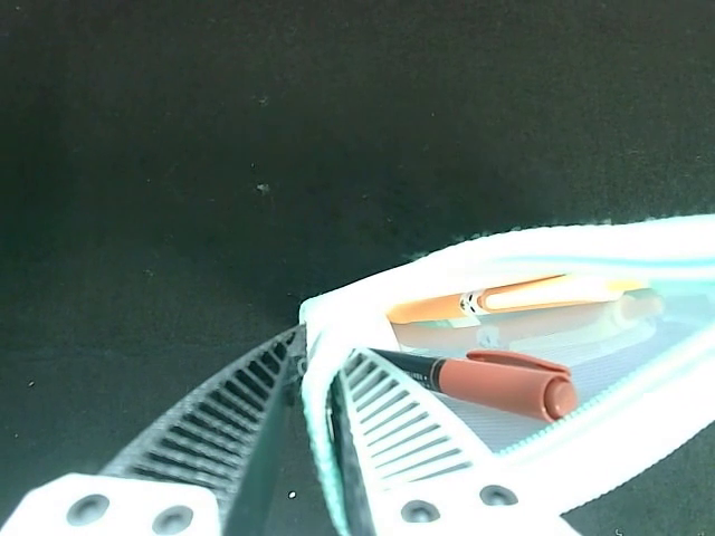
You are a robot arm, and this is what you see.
(1) Tell me the distance from the viewpoint to the point at <194, 98>. Answer in meters. Round it.
Solution: 0.29
(2) Camera-to-point at <659, 143> range? Answer in meters. Round it.
Solution: 0.31
(3) How far does the camera sit from the point at <213, 280>? Answer in meters. Round it.
Solution: 0.28
(4) depth from camera for the point at <477, 182>
Answer in meters. Round it.
Solution: 0.30
(5) What's the camera depth reading for the point at <551, 58>? Answer in meters. Round it.
Solution: 0.31
(6) Tell me the distance from the camera to the point at <394, 153>. Answer in meters. Round it.
Solution: 0.29
(7) How much distance separates the camera from the point at <646, 104>? Answer in meters. Round it.
Solution: 0.31
